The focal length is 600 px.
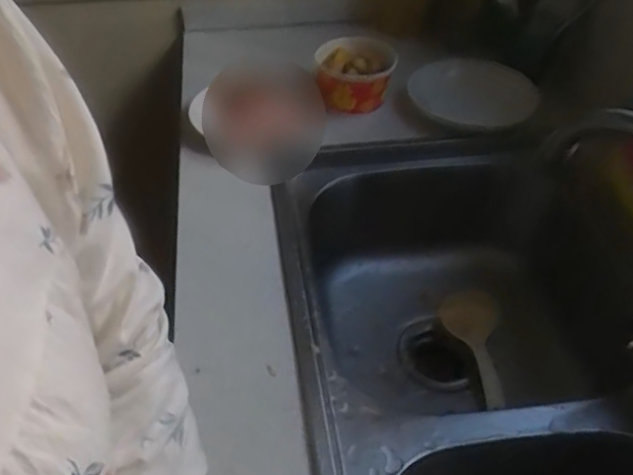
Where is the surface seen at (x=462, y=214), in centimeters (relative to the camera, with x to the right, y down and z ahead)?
(19.8, -3.1, 83.2)

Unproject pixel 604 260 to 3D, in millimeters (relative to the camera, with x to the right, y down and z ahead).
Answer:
(338, 27, 729)

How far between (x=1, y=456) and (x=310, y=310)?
0.426 meters

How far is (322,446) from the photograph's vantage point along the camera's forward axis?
500mm

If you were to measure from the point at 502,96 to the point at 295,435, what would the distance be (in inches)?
20.62

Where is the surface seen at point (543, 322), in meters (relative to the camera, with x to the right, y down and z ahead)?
(0.276, 0.104, 0.756)

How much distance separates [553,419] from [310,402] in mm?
214

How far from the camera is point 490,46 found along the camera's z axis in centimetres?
100.2

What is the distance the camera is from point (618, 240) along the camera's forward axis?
0.716 m

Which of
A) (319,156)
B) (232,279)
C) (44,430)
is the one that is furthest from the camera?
(319,156)

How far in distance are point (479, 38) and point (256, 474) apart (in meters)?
0.800

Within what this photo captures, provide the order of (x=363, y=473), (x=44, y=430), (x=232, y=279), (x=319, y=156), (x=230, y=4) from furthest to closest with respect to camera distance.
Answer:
(x=230, y=4) → (x=319, y=156) → (x=232, y=279) → (x=363, y=473) → (x=44, y=430)

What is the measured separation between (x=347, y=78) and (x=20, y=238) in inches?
24.80

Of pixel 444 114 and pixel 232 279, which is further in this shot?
pixel 444 114

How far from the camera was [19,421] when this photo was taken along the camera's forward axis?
201 mm

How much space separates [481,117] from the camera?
30.99 inches

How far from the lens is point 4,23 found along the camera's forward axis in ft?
0.706

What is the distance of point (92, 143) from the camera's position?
278mm

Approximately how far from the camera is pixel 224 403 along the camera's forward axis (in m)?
0.525

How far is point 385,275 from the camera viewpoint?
0.851m

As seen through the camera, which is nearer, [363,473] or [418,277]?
[363,473]

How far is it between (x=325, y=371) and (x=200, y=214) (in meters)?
0.244

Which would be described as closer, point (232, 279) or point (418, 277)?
point (232, 279)
